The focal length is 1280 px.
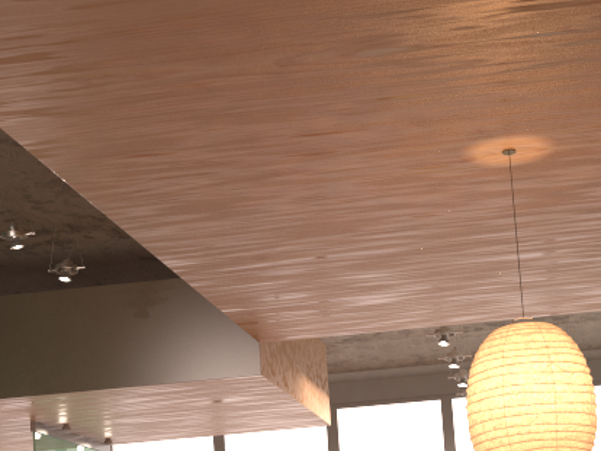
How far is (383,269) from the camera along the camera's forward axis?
557 centimetres

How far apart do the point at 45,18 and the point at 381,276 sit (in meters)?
2.73

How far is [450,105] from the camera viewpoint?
12.6 ft

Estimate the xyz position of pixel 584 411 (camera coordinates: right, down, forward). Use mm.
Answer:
(863, 557, 3821)

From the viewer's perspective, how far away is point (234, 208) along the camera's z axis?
4.67m

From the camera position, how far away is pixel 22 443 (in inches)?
346

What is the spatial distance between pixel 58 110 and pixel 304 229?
1417mm

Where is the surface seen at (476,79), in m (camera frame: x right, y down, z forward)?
(0.49, -0.41, 3.65)

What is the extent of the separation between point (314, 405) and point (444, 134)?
4534mm

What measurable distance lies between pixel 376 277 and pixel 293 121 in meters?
1.92

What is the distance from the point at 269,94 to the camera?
371 centimetres

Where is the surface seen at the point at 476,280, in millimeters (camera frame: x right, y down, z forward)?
(804, 246, 5850)

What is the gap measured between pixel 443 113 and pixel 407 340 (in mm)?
6301

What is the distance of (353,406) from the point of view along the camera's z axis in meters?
11.2

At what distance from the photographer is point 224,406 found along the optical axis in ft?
25.7

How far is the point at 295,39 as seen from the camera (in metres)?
3.38

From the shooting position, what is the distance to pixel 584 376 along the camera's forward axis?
388 centimetres

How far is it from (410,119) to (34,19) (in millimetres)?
1190
